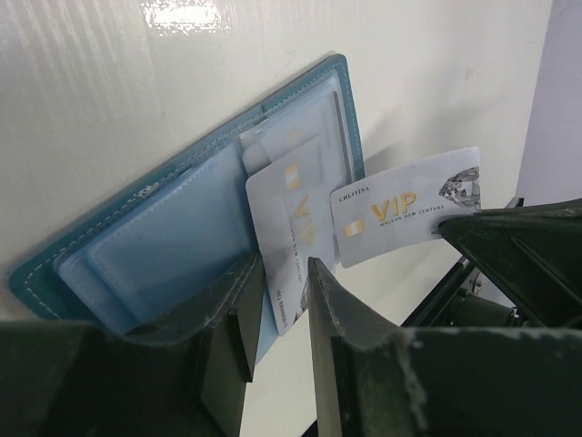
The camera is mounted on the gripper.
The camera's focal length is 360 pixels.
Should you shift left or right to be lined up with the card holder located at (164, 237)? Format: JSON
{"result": "left"}

